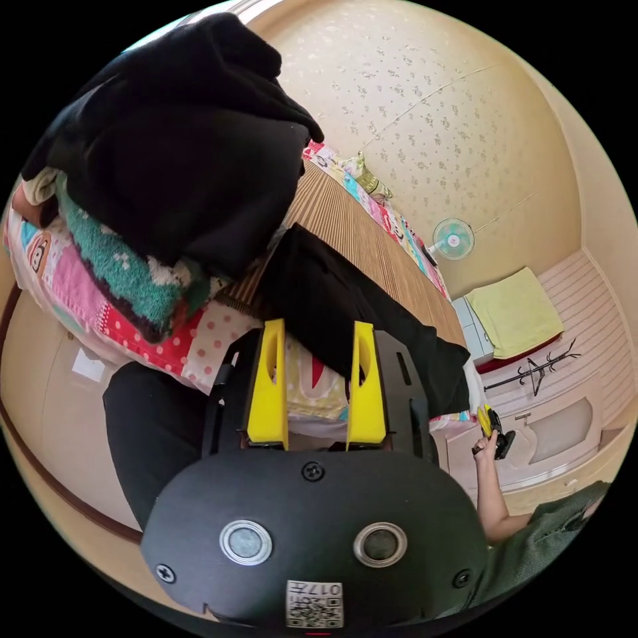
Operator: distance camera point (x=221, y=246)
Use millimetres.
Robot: 80
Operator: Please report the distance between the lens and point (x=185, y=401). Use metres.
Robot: 0.198
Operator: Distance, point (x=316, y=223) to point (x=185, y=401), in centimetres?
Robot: 47.9
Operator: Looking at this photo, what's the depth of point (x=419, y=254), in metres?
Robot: 1.306
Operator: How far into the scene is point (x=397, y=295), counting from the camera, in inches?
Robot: 24.3
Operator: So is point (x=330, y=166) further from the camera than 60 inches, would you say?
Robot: no
